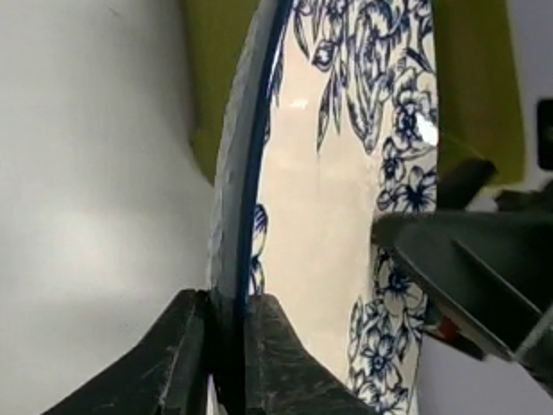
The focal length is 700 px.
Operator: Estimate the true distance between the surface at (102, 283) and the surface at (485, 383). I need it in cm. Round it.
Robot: 56 cm
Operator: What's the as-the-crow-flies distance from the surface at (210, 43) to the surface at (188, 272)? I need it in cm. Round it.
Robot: 16 cm
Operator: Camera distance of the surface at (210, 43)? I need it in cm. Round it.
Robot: 49 cm
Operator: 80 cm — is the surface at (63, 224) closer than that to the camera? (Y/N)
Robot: Y
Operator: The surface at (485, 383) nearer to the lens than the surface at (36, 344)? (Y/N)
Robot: N
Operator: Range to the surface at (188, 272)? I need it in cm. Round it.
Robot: 48 cm
